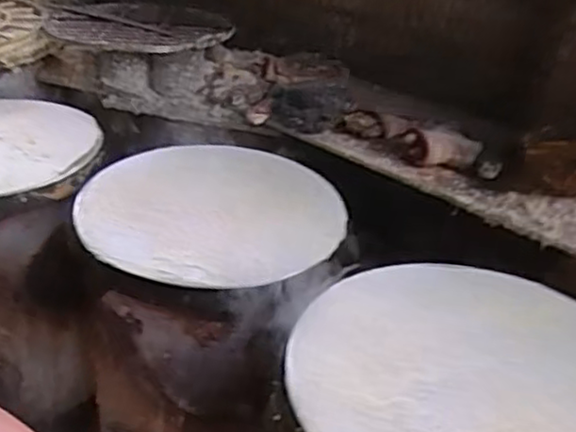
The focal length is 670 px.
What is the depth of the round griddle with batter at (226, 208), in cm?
96.4
